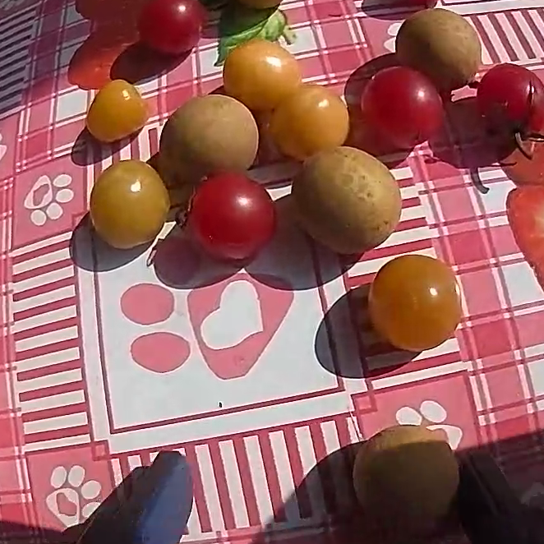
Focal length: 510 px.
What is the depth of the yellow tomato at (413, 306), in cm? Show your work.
Real size ≈ 2.3 cm
Edge pixels: (409, 254), (418, 352)
Size in pixels = √((418 − 409)² + (352 − 254)²) = 98 px
Distance = focal length × real size ÷ size in pixels = 510 × 2.3 ÷ 98 = 12.0 cm
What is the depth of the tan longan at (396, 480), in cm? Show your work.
Real size ≈ 2.4 cm
Edge pixels: (352, 480), (458, 480)
Size in pixels = 458 − 352 = 106 px
Distance = focal length × real size ÷ size in pixels = 510 × 2.4 ÷ 106 = 11.5 cm
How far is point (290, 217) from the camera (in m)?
0.14
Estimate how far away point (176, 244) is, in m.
0.14
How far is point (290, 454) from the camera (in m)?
0.13
